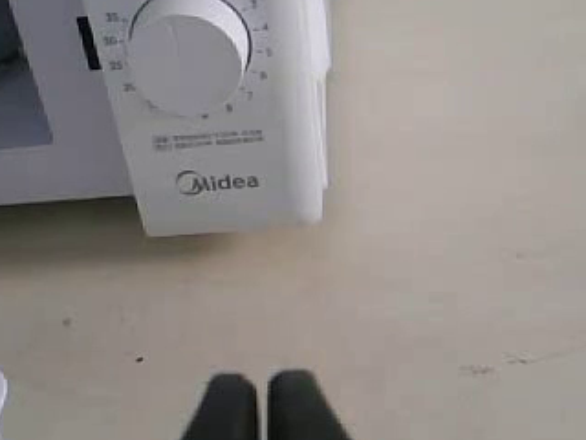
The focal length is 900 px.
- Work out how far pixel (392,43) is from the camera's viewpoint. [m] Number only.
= 0.580
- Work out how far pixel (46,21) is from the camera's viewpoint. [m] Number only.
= 0.370
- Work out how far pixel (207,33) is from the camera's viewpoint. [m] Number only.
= 0.326
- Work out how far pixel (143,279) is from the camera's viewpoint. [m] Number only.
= 0.418
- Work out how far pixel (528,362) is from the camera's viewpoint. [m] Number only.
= 0.356
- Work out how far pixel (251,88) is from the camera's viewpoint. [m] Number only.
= 0.357
